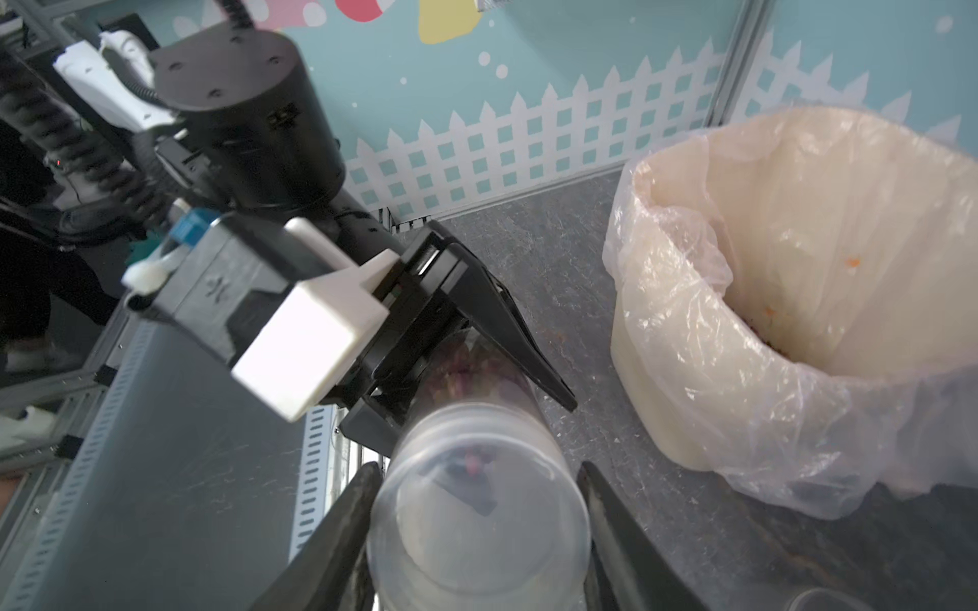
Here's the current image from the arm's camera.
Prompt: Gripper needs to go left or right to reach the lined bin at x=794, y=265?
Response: Confirmed: right.

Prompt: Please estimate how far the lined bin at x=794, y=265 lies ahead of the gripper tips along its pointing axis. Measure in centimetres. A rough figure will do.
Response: Estimated 26 cm.

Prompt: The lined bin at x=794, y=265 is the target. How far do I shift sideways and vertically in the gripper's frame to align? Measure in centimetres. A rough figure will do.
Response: Go 31 cm right and 4 cm down.

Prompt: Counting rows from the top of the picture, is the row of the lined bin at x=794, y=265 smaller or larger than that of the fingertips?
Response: The row number is smaller for the lined bin at x=794, y=265.

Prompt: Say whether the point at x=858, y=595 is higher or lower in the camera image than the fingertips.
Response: The point at x=858, y=595 is lower in the camera image.

